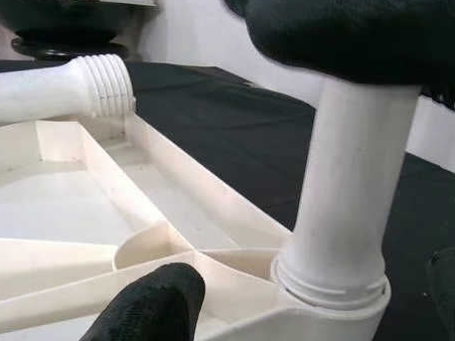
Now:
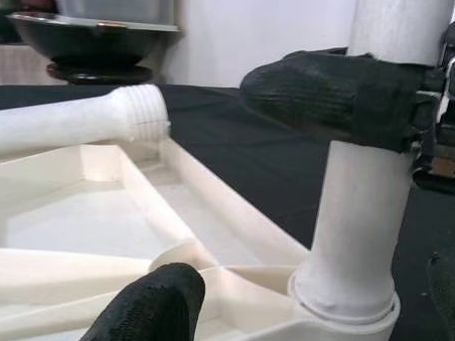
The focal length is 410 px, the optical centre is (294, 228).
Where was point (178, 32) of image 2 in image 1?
[155, 7]
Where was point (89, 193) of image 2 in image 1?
[46, 174]
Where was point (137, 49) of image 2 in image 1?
[110, 24]
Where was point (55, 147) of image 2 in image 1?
[8, 122]
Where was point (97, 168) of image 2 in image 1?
[55, 147]
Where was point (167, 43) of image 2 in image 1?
[143, 19]
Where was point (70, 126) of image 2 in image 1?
[25, 99]
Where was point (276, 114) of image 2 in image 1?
moved
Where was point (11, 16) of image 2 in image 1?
out of view
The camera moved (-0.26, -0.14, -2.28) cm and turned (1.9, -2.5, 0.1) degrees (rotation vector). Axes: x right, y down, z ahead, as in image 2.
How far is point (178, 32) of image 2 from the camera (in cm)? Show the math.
In image 1: (155, 7)
Lens distortion: small
Corrected for the turn = (155, 7) rotated by (-1.9, 2.5, -0.1) degrees = (176, 27)
Shift in y = 27 - 32 = -5 px, too small to triangulate
Depth ≈ 97.8 cm
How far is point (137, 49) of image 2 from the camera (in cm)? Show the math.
In image 1: (110, 24)
Lens distortion: small
Corrected for the turn = (110, 24) rotated by (-1.9, 2.5, -0.1) degrees = (133, 44)
Shift in y = 44 - 49 = -5 px, too small to triangulate
Depth ≈ 96.7 cm
